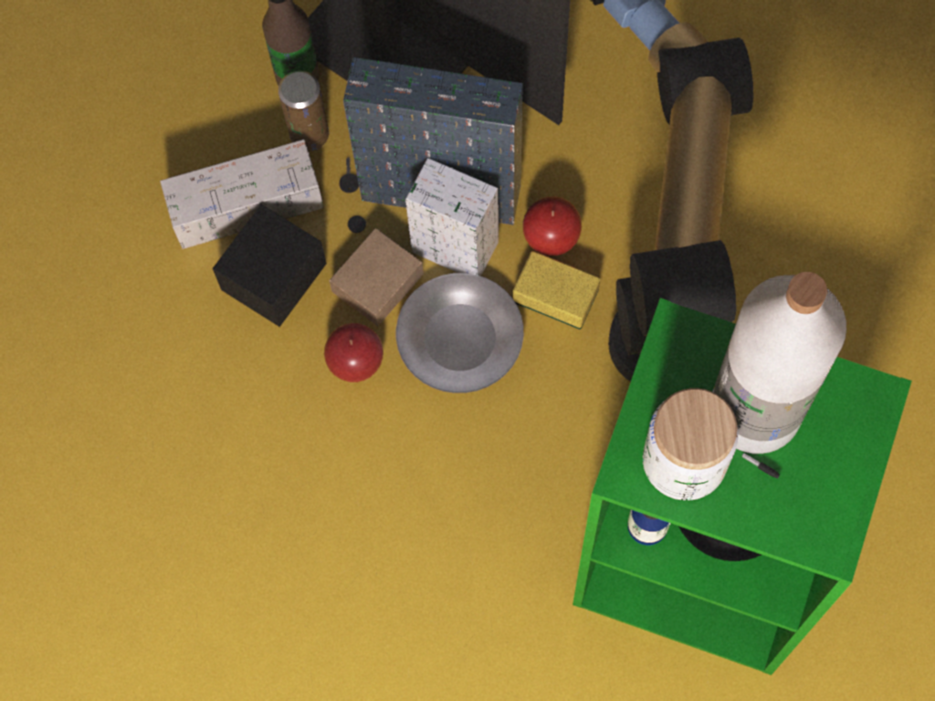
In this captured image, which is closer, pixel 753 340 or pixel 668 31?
pixel 753 340

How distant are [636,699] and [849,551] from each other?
55.8cm

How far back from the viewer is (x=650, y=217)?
2.34 metres

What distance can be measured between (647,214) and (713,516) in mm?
758

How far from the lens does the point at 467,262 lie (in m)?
2.27

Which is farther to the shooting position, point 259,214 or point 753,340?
point 259,214

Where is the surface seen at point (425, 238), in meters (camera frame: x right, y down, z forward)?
(-0.054, -0.142, 2.260)

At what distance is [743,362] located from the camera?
4.915ft

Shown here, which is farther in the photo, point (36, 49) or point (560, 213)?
point (36, 49)

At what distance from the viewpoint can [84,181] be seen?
7.784 ft

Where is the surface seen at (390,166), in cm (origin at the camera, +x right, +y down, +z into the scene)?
(-9.7, -23.1, 223.5)

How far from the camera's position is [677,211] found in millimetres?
2026

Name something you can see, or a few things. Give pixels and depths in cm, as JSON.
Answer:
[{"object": "key", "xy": [349, 180], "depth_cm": 236.2}, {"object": "box", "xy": [376, 277], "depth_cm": 227.3}]

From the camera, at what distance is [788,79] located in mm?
2401

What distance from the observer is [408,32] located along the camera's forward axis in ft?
7.96

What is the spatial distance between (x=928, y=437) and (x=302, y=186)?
853mm

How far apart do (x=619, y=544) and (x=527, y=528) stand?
0.30 m

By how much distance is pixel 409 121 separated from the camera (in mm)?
2106
